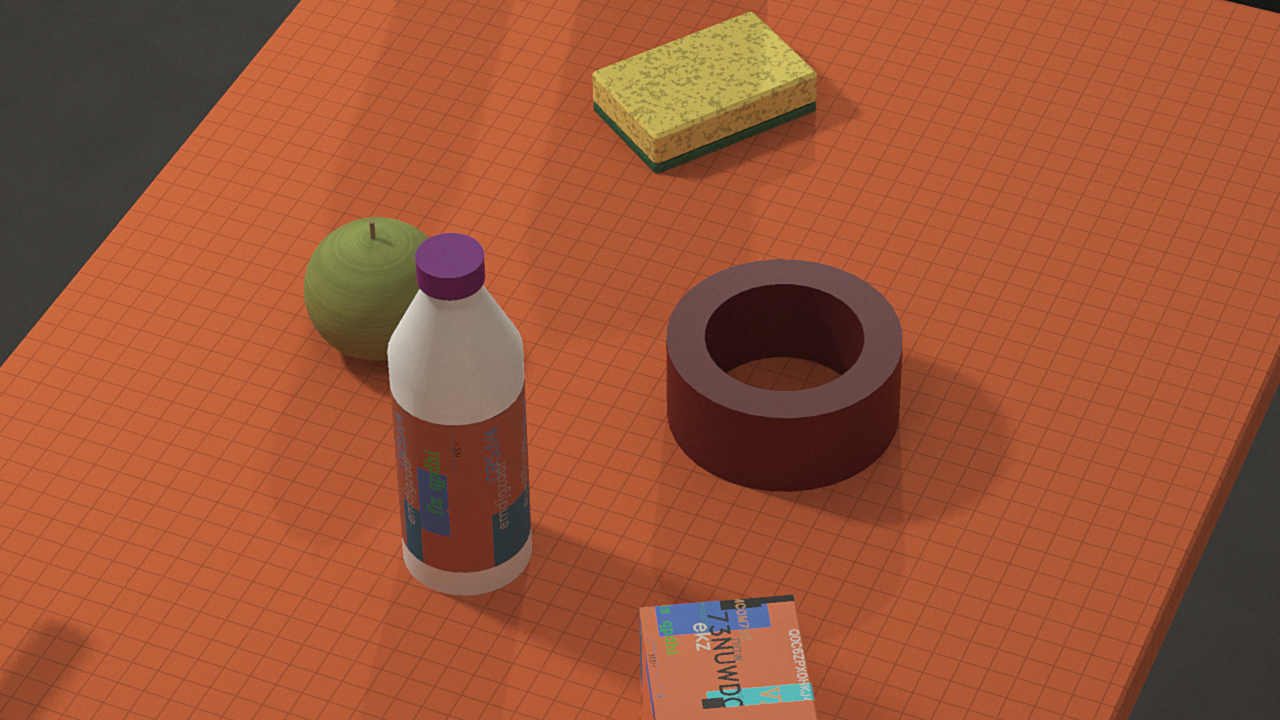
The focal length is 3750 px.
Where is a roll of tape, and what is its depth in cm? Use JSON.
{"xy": [783, 422], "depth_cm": 174.0}
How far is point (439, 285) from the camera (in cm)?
161.5
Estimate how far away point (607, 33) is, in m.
2.033
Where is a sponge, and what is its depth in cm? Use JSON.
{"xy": [704, 92], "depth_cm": 195.2}
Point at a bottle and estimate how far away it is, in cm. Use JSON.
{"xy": [460, 426], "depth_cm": 165.1}
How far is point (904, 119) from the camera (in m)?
1.975
